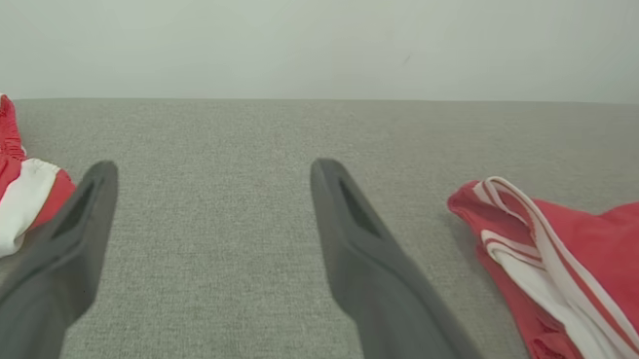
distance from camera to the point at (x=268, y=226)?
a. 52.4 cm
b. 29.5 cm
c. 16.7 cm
b. 29.5 cm

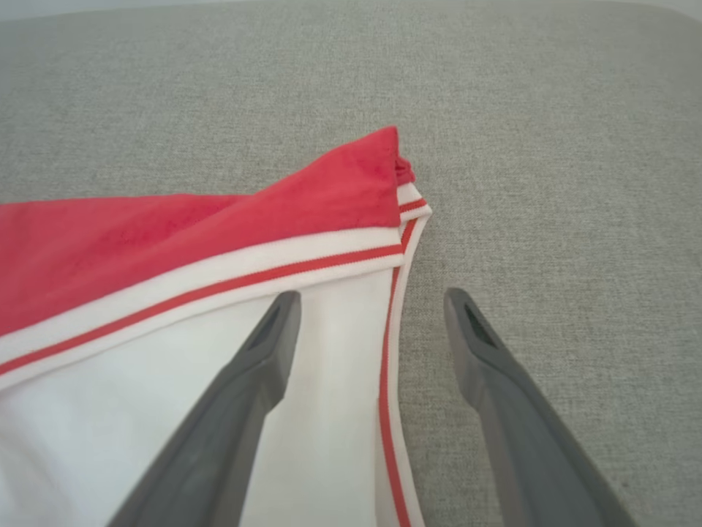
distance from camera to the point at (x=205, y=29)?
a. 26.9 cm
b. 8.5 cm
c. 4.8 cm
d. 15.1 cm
a. 26.9 cm

